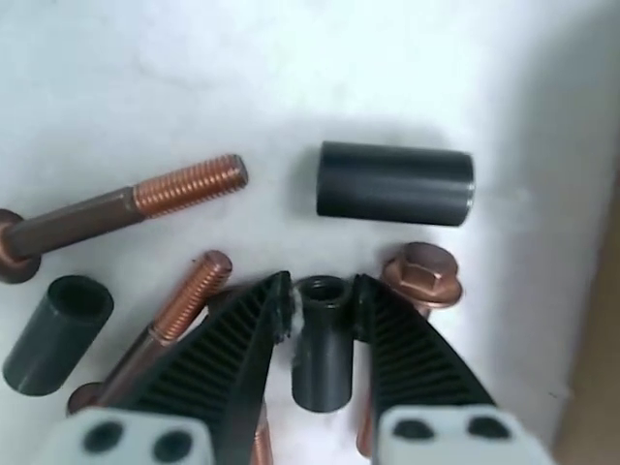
The z-distance from the camera to the long copper bolt at x=127, y=207 is 114mm.
The point at x=577, y=106 is at a depth of 108mm.
distance from the black sleeve at x=322, y=359 to the point at x=435, y=216 is roughly 54mm
Seen from the camera, the black sleeve at x=322, y=359 lies at a depth of 127mm.
The camera sees the shorter bolt at x=189, y=292 at a depth of 127mm.
Measured from the camera, the point at x=279, y=329 is 124mm away.
Comparing the point at x=231, y=287 and the point at x=446, y=197, the more distant object is the point at x=231, y=287.
